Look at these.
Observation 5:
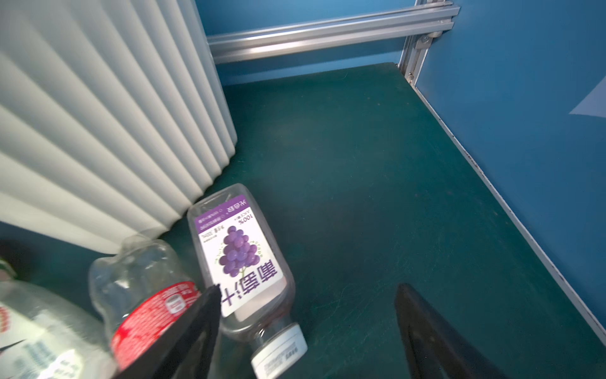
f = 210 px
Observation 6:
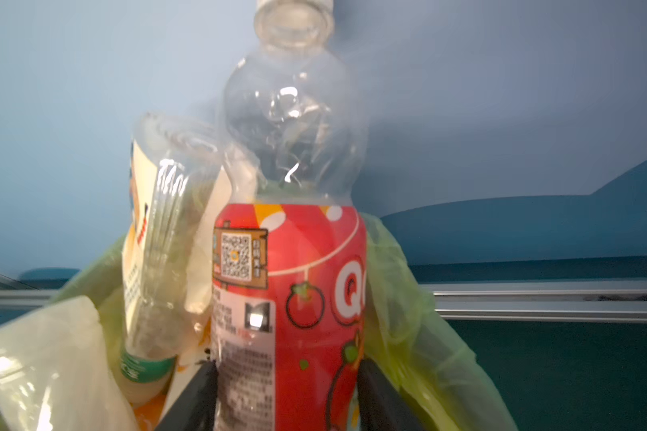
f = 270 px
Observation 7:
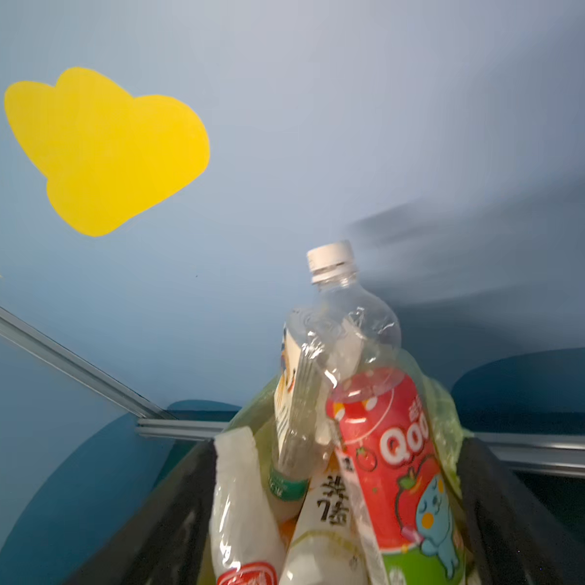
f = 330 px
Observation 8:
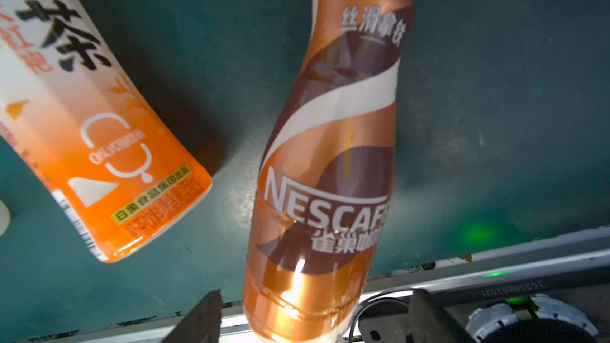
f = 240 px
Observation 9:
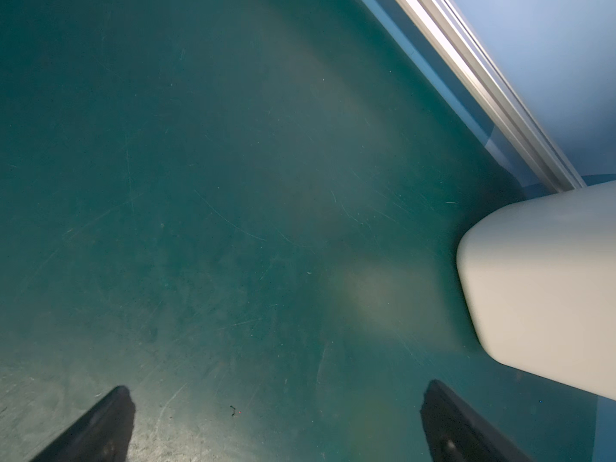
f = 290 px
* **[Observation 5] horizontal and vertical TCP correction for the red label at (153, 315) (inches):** left: 4.3 and down: 2.6
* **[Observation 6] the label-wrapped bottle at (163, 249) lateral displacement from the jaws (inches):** left: 2.2
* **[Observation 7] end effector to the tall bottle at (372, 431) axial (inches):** 2.5
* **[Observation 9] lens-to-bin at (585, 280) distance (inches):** 11.4
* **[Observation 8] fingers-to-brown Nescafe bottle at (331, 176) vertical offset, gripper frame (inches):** up: 1.9
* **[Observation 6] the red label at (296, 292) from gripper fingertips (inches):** 1.5
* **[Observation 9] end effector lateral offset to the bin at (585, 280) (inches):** right: 12.3
